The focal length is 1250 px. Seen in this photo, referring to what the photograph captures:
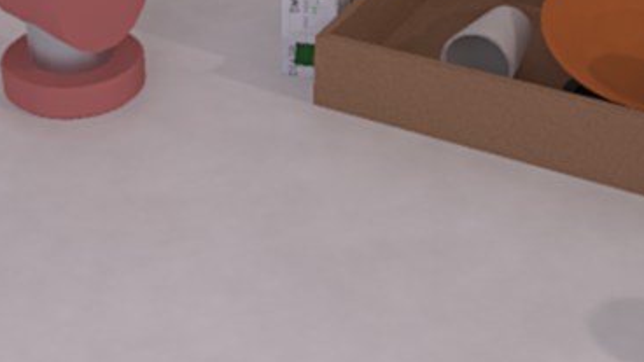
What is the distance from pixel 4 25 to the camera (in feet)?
4.44

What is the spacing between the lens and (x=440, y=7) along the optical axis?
1.40 metres

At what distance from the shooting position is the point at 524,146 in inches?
45.10

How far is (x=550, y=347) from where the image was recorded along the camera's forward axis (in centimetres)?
95.2

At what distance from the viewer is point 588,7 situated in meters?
1.25

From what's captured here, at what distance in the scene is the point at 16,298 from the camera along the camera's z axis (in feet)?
3.20

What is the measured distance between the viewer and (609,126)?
1.10 meters

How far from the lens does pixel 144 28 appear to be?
1.35 meters
